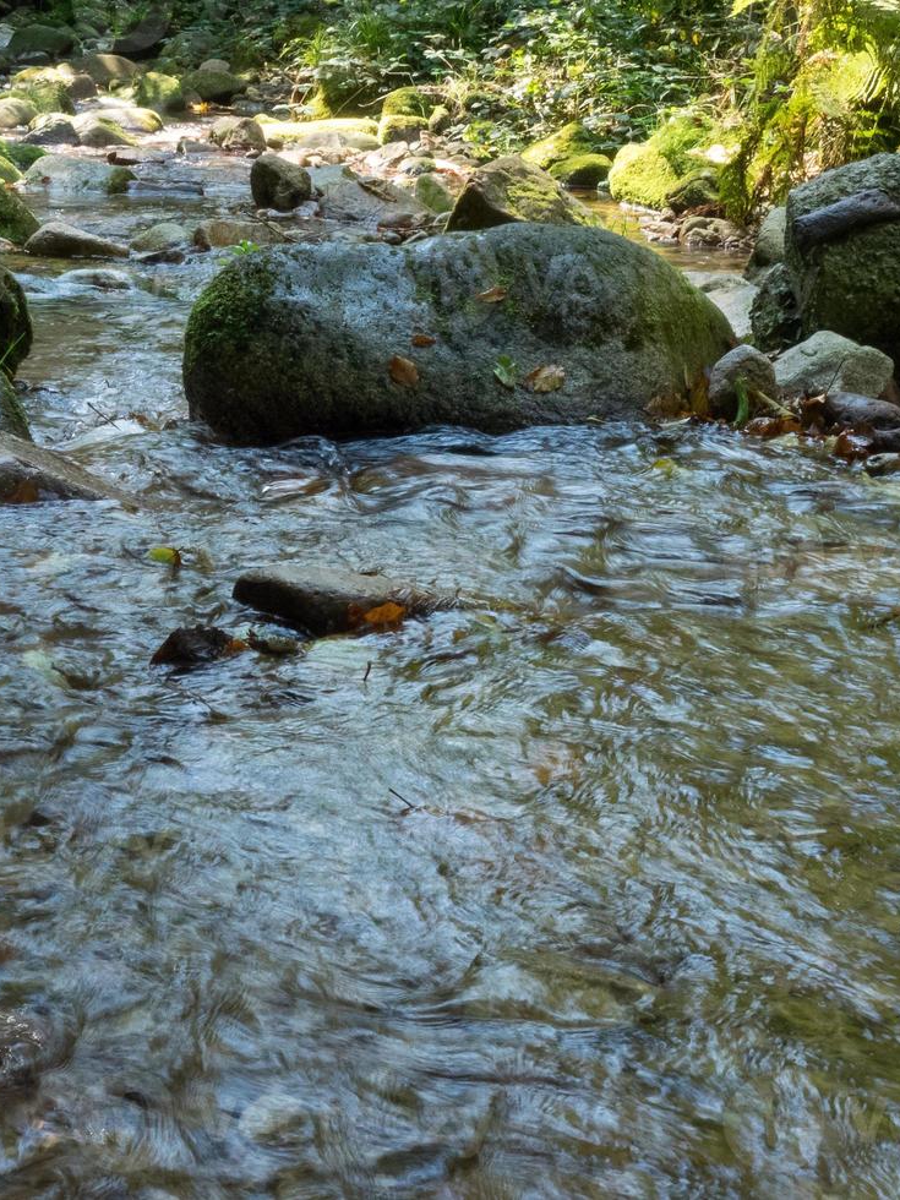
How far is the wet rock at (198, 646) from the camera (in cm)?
303.9
